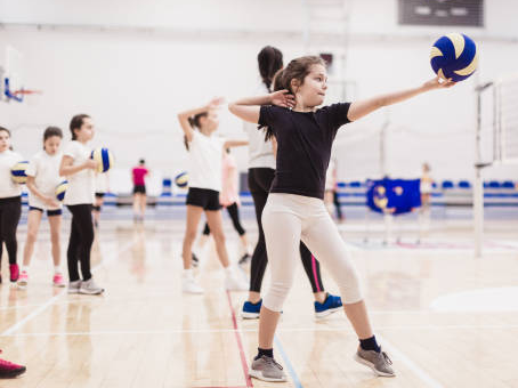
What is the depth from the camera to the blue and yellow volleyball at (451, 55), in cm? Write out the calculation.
Opposite edges: (429, 57), (478, 57)
Actual size across the view ≈ 20.3 cm
Apparent size = 478 - 429 = 49 px
Focal length ≈ 690 px
Depth = focal length · actual size / apparent size = 690 · 20.3 / 49 = 285.9 cm
